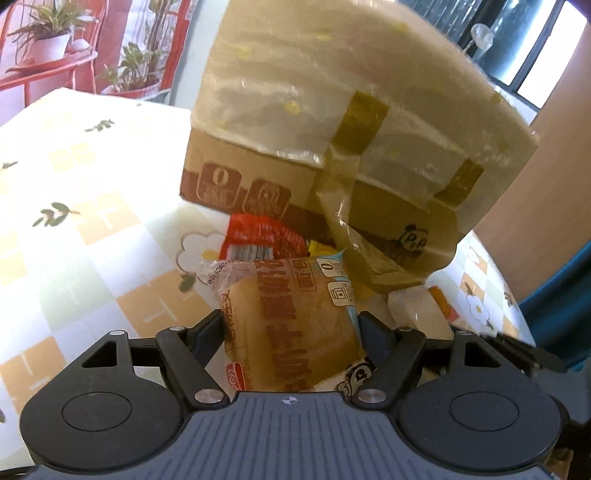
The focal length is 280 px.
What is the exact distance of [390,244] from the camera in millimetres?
265

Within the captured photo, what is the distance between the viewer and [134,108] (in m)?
0.316

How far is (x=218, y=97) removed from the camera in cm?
16.9

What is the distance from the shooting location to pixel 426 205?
9.08 inches

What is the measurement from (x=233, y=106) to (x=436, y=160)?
6.43 inches

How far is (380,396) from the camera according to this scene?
0.059 metres

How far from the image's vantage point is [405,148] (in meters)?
0.192

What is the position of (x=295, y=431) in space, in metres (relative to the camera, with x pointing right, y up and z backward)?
(0.000, -0.038, -0.049)

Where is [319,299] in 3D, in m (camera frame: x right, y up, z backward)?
(0.012, -0.025, -0.139)

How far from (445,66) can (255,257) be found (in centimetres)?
20.6

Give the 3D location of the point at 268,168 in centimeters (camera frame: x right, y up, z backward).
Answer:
(-2.1, 6.4, -21.1)

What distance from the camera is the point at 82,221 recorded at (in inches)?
7.10

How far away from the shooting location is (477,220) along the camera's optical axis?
24.5 centimetres

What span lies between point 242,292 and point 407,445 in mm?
105

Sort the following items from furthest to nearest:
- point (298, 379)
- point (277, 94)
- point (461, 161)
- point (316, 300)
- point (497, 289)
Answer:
1. point (497, 289)
2. point (461, 161)
3. point (277, 94)
4. point (316, 300)
5. point (298, 379)

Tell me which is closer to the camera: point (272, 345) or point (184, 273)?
point (272, 345)

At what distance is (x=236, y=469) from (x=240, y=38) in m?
0.205

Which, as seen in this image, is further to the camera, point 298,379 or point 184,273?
point 184,273

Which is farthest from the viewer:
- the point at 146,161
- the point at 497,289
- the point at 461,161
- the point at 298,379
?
the point at 497,289

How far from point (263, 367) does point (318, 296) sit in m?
0.045

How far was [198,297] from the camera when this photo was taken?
0.190 metres

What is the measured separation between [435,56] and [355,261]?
17.1 cm

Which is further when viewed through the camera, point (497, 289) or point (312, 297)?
point (497, 289)
